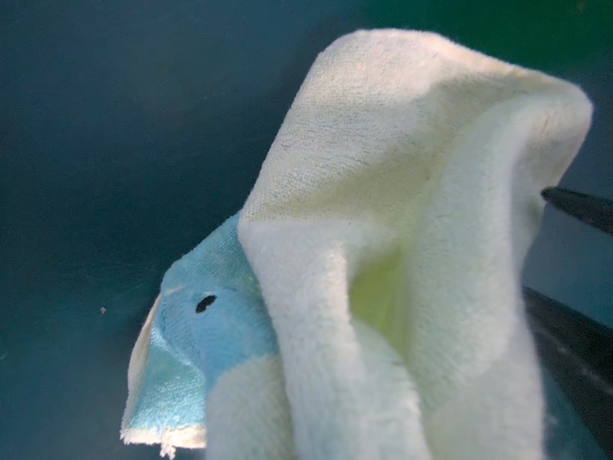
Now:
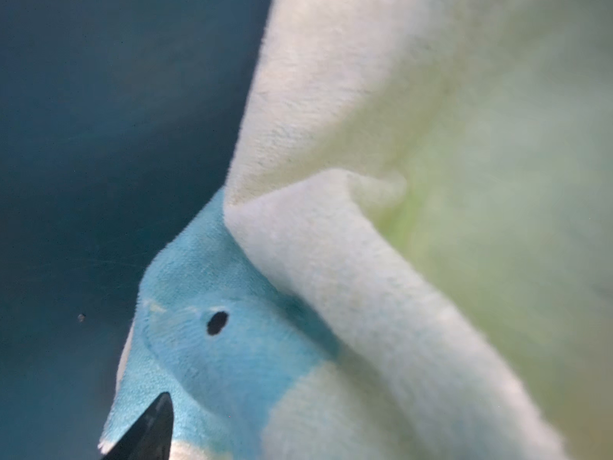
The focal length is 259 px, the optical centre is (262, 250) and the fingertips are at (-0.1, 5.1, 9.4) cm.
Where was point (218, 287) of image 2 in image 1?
[218, 277]
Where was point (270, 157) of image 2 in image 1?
[284, 193]
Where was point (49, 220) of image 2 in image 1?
[85, 226]
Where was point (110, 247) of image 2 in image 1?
[134, 252]
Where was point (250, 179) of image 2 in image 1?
[264, 206]
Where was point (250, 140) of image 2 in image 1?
[270, 177]
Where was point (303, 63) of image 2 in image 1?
[320, 132]
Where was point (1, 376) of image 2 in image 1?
[30, 353]
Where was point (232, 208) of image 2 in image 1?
[244, 225]
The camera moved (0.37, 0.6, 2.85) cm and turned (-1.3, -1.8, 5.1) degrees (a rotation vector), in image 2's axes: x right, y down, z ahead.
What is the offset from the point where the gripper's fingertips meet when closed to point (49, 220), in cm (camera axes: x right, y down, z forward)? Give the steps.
Same point in image 1: (85, 226)
Lens distortion: small
Corrected for the turn = (85, 226) rotated by (1.3, 1.8, -5.1) degrees = (95, 236)
Disparity in x = 95 - 49 = 46 px
Pixels from centre = 95 - 262 = -167 px
Depth = (focal length × move right - pixels from centre × move ahead) / disparity = (259 × 0.37 - (-167) × 2.85) / 46 = (95.83 - (-475.95)) / 46 = 571.78 / 46 = 12.4 cm
Right of the camera = (x - centre x) × depth / focal length = (49 - 262) × 12.4 / 259 = -10.2 cm
Down from the camera = (y - centre y) × depth / focal length = (220 - 250) × 12.4 / 259 = -1.4 cm
Offset = (right, down, depth) - fingertips = (-10.2, -1.4, 12.4) - (-0.1, 5.1, 9.4) = (-10.1, -6.5, 3.0) cm
If I closed now, would that point be between the fingertips? no
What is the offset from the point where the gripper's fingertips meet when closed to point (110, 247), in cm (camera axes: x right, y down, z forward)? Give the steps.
Same point in image 1: (134, 252)
Lens distortion: small
Corrected for the turn = (134, 252) rotated by (1.3, 1.8, -5.1) degrees = (144, 257)
Disparity in x = 144 - 110 = 34 px
Pixels from centre = 144 - 262 = -118 px
Depth = (focal length × move right - pixels from centre × move ahead) / disparity = (259 × 0.37 - (-118) × 2.85) / 34 = (95.83 - (-336.3)) / 34 = 432.13 / 34 = 12.7 cm
Right of the camera = (x - centre x) × depth / focal length = (110 - 262) × 12.7 / 259 = -7.5 cm
Down from the camera = (y - centre y) × depth / focal length = (247 - 250) × 12.7 / 259 = -0.1 cm
Offset = (right, down, depth) - fingertips = (-7.5, -0.1, 12.7) - (-0.1, 5.1, 9.4) = (-7.4, -5.2, 3.3) cm
If I closed now, would that point be between the fingertips? no
